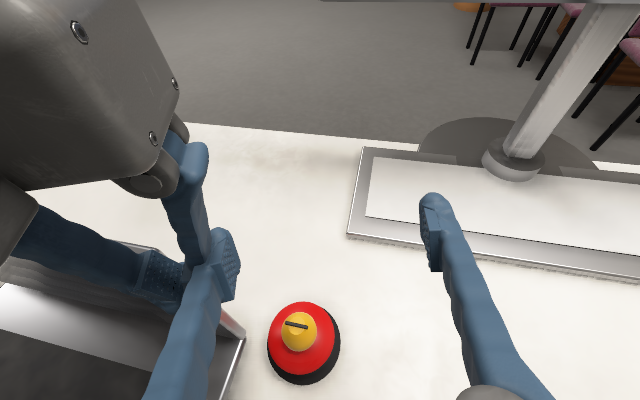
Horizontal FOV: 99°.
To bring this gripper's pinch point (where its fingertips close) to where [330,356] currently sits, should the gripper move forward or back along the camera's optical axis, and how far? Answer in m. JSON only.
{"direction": "forward", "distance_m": 0.187}

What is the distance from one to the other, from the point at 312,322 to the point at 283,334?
0.037 meters

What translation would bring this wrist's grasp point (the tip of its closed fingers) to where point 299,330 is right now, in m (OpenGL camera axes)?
(-0.027, -0.131, -0.142)

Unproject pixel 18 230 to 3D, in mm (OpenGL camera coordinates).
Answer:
(-77, -8, -70)

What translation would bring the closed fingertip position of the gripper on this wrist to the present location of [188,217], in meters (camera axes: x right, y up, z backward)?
(-0.057, 0.014, 0.064)

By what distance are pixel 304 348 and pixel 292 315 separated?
4.0 centimetres

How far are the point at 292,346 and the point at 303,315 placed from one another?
0.119 feet

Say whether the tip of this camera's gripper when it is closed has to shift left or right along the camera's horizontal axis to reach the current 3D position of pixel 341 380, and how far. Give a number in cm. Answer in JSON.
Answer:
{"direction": "right", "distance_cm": 2.5}

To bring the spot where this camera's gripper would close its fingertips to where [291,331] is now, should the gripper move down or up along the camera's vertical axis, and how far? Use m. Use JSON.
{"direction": "down", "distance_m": 0.132}

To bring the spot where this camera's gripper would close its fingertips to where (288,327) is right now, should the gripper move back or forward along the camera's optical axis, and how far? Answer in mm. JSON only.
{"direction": "forward", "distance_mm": 144}

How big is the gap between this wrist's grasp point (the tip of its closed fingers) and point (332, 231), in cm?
32.9

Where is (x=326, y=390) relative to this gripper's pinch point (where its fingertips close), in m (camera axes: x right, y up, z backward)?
(0.005, -0.226, -0.176)

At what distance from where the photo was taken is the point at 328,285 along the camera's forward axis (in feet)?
1.439

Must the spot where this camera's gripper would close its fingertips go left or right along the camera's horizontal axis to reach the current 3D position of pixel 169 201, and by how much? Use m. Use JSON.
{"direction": "left", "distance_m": 0.060}

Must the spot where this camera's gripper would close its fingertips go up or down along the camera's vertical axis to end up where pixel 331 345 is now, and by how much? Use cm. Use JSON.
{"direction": "down", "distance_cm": 16.4}

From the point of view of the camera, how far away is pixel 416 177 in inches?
21.51

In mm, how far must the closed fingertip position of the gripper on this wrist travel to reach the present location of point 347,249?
312

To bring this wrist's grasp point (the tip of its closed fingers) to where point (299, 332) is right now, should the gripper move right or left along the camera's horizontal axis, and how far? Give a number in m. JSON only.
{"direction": "left", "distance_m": 0.027}

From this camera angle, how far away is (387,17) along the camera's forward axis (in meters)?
3.059

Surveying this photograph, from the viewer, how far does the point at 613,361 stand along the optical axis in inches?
13.95
